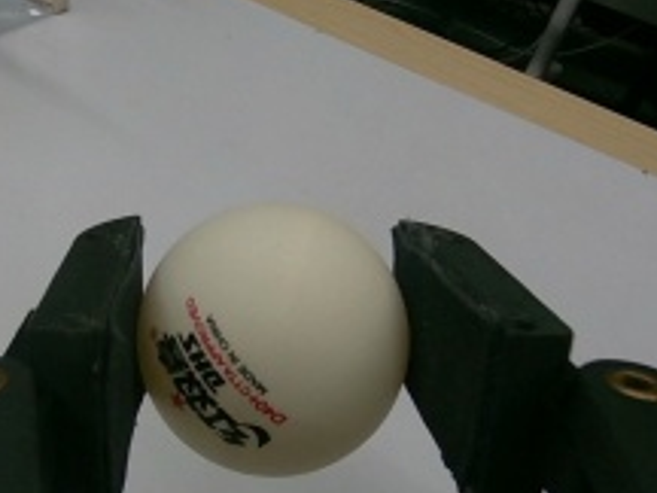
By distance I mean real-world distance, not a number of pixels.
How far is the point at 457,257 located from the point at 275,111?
0.272 m

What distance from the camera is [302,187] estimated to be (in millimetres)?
310

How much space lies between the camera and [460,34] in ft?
5.798

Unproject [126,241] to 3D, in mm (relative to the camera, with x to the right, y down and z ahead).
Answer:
(-29, -1, 92)

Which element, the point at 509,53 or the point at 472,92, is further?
the point at 509,53

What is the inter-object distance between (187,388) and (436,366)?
3.2 centimetres

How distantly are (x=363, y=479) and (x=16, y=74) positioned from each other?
266 mm

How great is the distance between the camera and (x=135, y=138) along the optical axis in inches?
12.23

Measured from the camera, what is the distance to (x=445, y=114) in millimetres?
375

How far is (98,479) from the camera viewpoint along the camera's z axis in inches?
2.84

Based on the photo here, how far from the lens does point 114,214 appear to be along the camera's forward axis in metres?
0.273

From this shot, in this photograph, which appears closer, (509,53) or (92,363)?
(92,363)

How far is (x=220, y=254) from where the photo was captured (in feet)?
0.282

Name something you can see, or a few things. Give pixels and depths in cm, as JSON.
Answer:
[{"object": "white ping-pong ball", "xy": [272, 336], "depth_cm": 8.0}]

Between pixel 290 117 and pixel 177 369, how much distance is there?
27.9cm

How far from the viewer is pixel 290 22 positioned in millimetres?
421

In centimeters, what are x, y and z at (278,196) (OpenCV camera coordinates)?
(-2.4, -2.3, 30.2)

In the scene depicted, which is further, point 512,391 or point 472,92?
point 472,92
